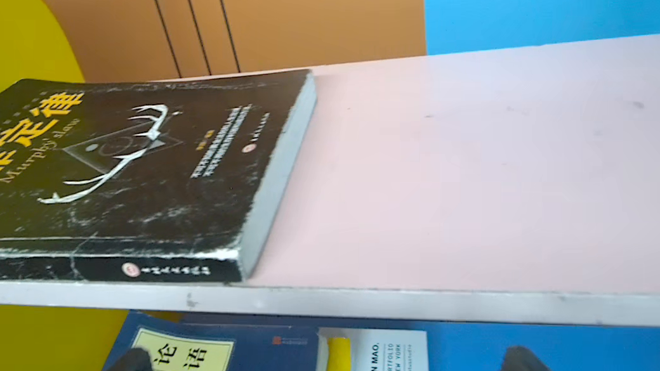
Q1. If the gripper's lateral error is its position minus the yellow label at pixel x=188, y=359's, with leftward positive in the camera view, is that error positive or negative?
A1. Negative.

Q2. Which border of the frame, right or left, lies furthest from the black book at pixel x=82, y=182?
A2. Right.

